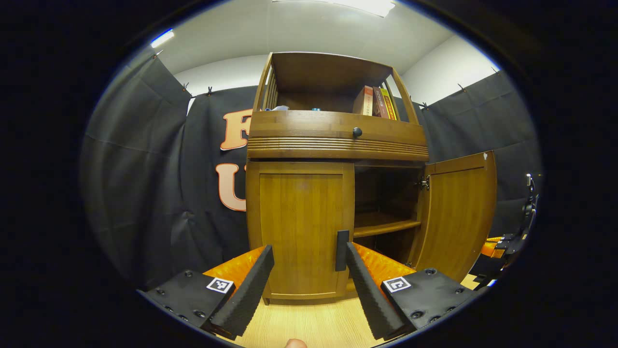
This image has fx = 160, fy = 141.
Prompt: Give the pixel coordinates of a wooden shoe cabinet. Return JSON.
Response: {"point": [337, 145]}

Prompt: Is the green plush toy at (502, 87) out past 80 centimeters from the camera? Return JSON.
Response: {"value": null}

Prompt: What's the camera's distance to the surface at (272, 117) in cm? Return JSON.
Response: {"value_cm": 38.2}

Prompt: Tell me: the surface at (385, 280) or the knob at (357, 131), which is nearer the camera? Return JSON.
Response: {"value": "surface at (385, 280)"}

